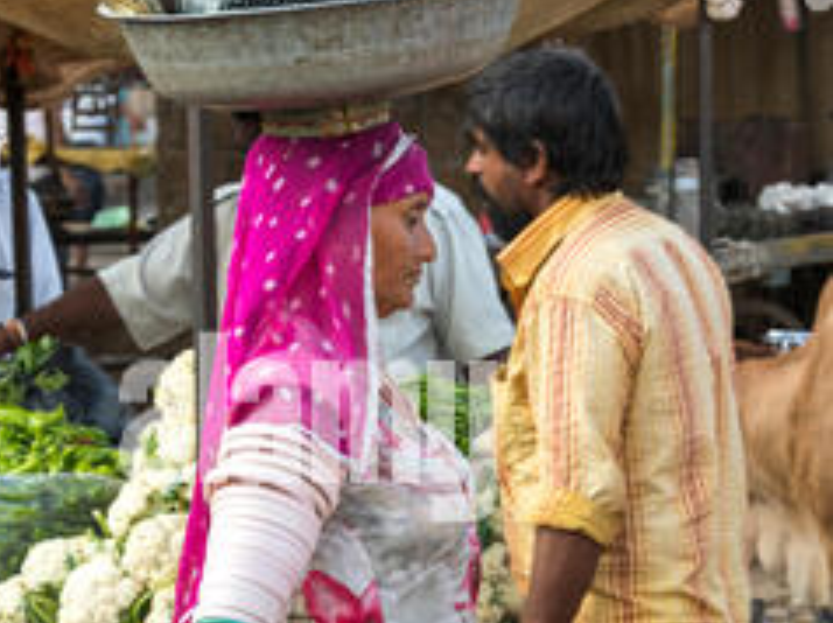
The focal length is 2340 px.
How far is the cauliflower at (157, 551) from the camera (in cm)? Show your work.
Opposite edges: (153, 516), (153, 589)
Real size ~ 14.2 cm
Size in the image = 589 - 516 = 73 px
Depth = focal length * real size / size in the image = 2340 * 14.2 / 73 = 455.2 cm
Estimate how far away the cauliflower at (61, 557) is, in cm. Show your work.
Opposite edges: (32, 587), (88, 533)
Real size ~ 15.7 cm
Size in the image = sqrt((88 - 32)**2 + (587 - 533)**2) = 78 px
Depth = focal length * real size / size in the image = 2340 * 15.7 / 78 = 471.0 cm
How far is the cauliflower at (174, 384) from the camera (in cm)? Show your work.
Opposite edges: (190, 348), (190, 421)
Real size ~ 15.4 cm
Size in the image = 421 - 348 = 73 px
Depth = focal length * real size / size in the image = 2340 * 15.4 / 73 = 493.6 cm
